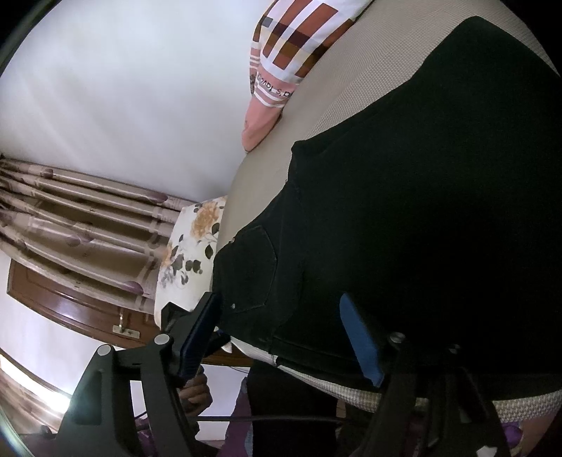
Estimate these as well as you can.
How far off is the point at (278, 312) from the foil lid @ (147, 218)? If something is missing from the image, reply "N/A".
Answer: N/A
